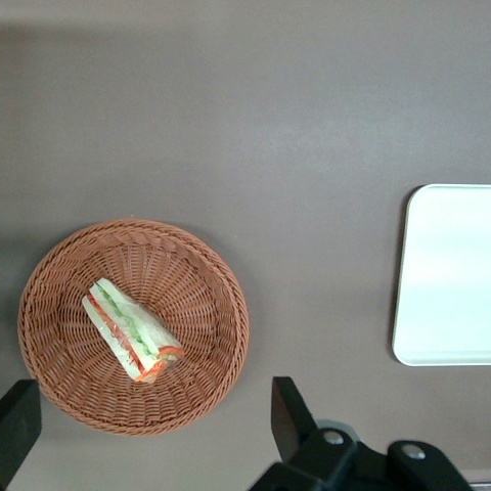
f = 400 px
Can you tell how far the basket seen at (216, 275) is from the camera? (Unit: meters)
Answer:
0.500m
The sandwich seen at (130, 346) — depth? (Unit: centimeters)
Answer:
45.6cm
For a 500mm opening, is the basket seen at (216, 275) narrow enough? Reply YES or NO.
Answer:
YES
